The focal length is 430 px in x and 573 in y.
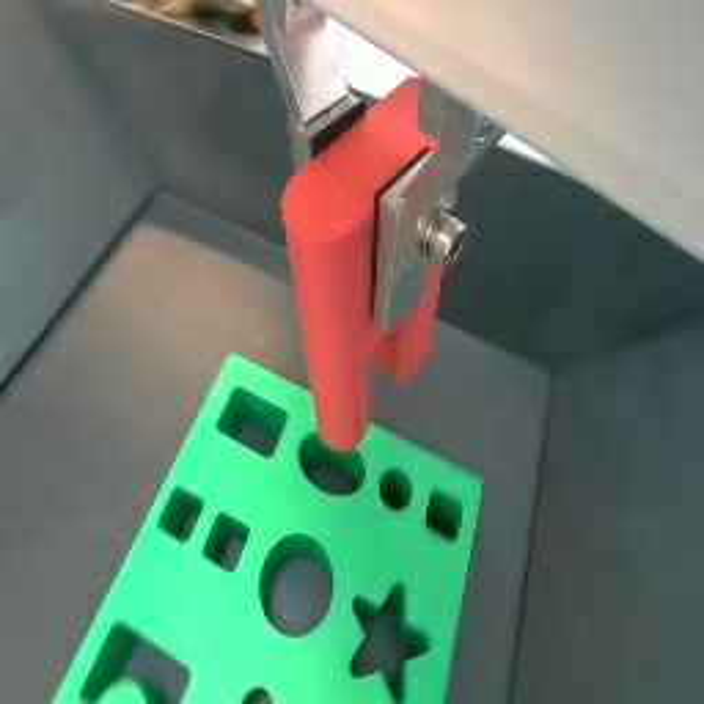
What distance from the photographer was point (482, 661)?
1.086 ft

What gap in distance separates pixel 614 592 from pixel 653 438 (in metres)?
0.10

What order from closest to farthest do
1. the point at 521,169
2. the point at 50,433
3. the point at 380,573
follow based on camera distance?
the point at 380,573 < the point at 521,169 < the point at 50,433

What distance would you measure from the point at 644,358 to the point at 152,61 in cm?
51.4

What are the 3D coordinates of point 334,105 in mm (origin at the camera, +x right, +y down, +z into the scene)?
(-3, -55, 128)

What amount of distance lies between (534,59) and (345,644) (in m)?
0.29

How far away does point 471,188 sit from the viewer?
388 millimetres

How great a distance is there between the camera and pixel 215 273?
482mm

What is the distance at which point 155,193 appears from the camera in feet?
1.74

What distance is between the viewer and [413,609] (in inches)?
11.77

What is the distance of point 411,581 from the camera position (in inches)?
12.10

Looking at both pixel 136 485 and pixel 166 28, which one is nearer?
pixel 136 485

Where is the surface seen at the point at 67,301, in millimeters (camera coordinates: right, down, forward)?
(-296, -41, 455)

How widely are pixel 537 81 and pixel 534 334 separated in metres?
0.40

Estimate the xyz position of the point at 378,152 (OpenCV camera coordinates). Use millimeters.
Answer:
(10, -43, 123)

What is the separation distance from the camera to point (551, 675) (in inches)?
12.01

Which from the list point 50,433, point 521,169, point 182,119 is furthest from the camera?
point 182,119

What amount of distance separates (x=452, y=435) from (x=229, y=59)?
0.34 m

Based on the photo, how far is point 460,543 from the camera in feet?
1.05

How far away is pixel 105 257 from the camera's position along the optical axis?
48.5cm

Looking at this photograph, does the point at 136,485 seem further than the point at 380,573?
Yes

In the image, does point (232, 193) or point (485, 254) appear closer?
point (485, 254)
